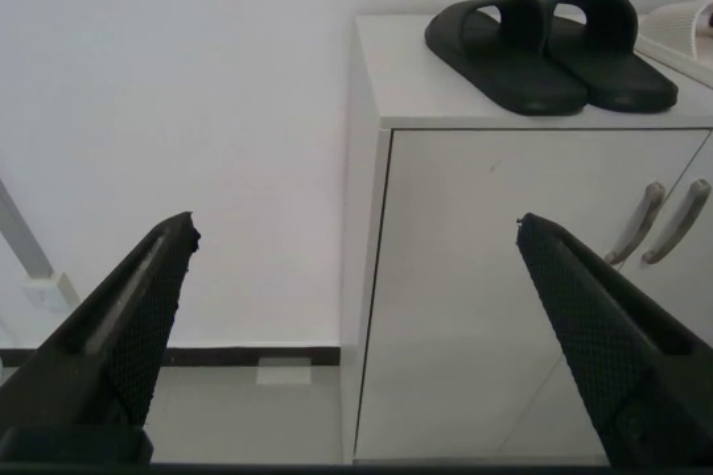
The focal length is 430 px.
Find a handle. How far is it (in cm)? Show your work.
Location: (700, 189)
Edge pixels: (652, 263), (707, 182)
Size in the image = sqrt((707 - 652)^2 + (263 - 182)^2) = 98 px
Actual size ≈ 8.2 cm
Depth = focal length * actual size / size in the image = 430 * 8.2 / 98 = 36.0 cm
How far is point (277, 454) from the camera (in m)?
0.80
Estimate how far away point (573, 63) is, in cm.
33.1
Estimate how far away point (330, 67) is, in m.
0.53
